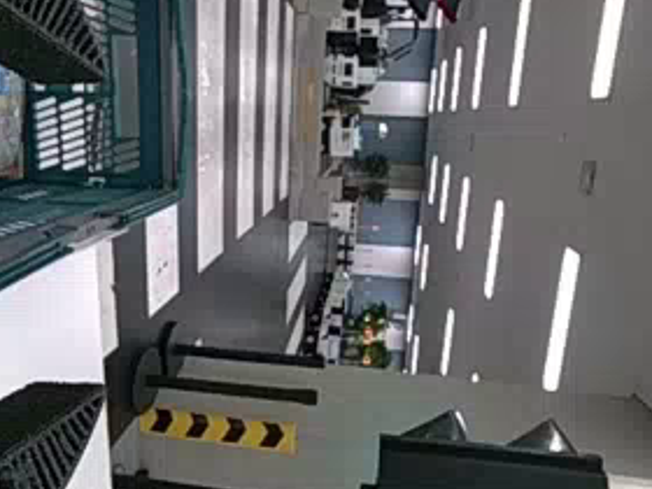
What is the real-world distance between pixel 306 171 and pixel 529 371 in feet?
12.501

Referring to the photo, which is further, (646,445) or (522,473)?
(646,445)

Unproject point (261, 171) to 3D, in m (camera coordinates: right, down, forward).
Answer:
(-0.622, -0.708, 4.834)

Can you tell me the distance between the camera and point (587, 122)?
13.003 feet

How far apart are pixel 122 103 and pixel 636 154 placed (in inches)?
138.22

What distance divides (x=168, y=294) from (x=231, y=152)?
54.87 inches

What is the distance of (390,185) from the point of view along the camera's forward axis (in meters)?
11.800

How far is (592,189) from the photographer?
3.818 meters

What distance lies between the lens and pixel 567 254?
408.9 centimetres

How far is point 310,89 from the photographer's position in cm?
701.9

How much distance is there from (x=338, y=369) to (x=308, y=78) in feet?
15.763

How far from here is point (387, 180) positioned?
1180.0 centimetres

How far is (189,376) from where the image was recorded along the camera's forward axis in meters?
3.043

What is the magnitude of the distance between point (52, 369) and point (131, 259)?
1.849 meters

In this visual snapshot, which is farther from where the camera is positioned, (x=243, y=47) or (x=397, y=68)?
(x=397, y=68)

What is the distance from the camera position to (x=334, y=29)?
8387mm

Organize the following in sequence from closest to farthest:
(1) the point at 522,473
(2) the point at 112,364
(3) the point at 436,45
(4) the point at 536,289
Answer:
1. (1) the point at 522,473
2. (2) the point at 112,364
3. (4) the point at 536,289
4. (3) the point at 436,45

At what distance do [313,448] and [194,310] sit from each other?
1.240 metres

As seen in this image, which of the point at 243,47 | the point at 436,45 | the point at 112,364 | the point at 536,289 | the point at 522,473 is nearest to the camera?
the point at 522,473

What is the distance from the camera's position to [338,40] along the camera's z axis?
8.597 metres

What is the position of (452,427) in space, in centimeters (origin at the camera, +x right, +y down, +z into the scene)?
(45.4, 65.9, 185.6)

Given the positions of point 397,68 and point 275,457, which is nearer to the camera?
point 275,457

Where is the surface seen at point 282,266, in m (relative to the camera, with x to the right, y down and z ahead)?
(-0.562, 0.283, 6.496)
